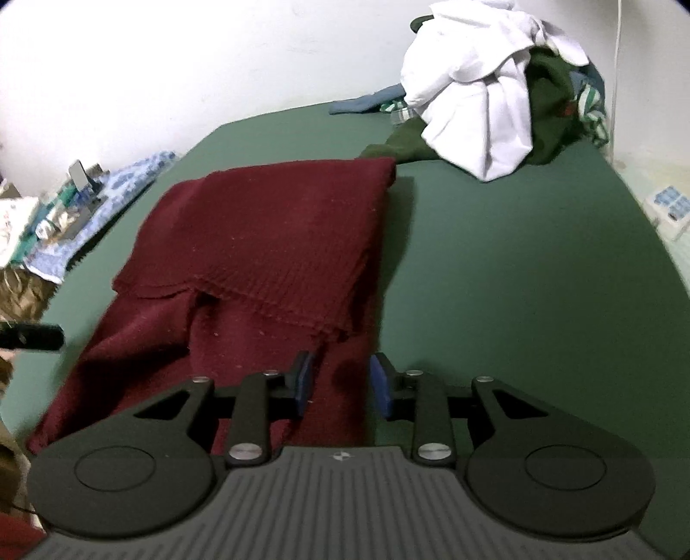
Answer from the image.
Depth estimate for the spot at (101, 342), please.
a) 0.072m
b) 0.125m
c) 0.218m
c)

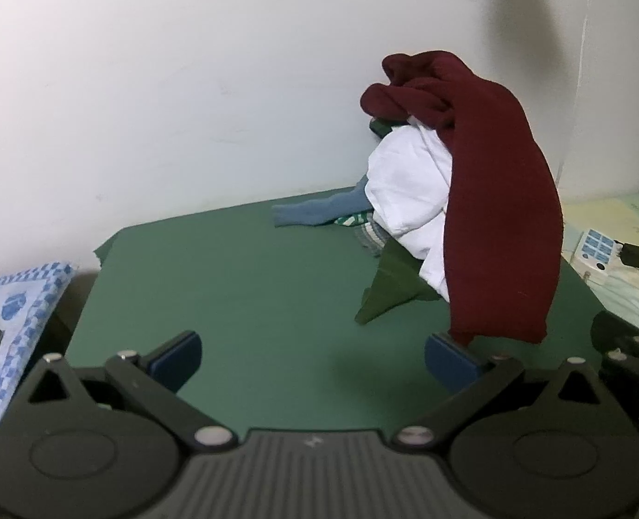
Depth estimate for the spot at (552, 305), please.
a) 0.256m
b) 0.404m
b)

